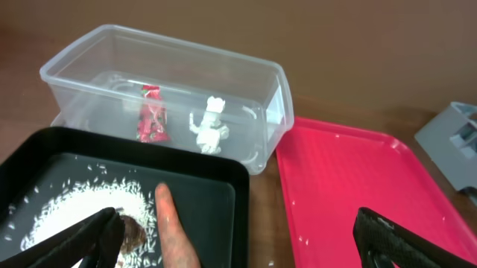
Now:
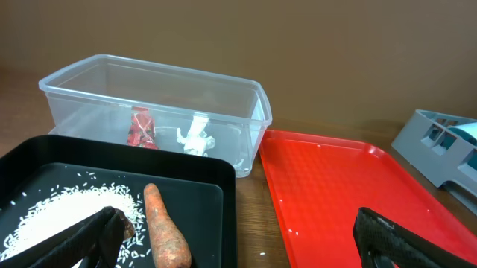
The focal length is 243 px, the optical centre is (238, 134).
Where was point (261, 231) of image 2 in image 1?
[272, 238]
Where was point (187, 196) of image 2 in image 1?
[198, 195]
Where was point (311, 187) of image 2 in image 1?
[325, 188]
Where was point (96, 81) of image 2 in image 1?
[103, 55]
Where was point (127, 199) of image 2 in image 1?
[139, 200]
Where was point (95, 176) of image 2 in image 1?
[105, 170]
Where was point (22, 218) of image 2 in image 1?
[36, 219]
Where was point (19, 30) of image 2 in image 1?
out of view
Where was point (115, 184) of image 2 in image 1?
[126, 181]
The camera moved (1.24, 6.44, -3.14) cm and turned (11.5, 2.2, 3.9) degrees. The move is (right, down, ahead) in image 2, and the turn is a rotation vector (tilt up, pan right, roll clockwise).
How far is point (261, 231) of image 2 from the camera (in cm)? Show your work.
In image 1: (272, 238)
Lens distortion: small
With the camera's turn undone = (272, 238) rotated by (-11.5, -2.2, -3.9) degrees = (275, 299)
Disparity in y = 299 - 231 = 68 px
Pixels from centre = 299 - 134 = 165 px
Depth = (focal length × move down - pixels from centre × move ahead) / disparity = (243 × 6.44 - 165 × (-3.14)) / 68 = (1564.92 - (-518.1)) / 68 = 2083.02 / 68 = 30.6 cm
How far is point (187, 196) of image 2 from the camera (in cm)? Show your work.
In image 1: (198, 195)
Lens distortion: small
With the camera's turn undone = (198, 195) rotated by (-11.5, -2.2, -3.9) degrees = (191, 254)
Disparity in y = 254 - 196 = 58 px
Pixels from centre = 254 - 134 = 120 px
Depth = (focal length × move down - pixels from centre × move ahead) / disparity = (243 × 6.44 - 120 × (-3.14)) / 58 = (1564.92 - (-376.8)) / 58 = 1941.72 / 58 = 33.5 cm
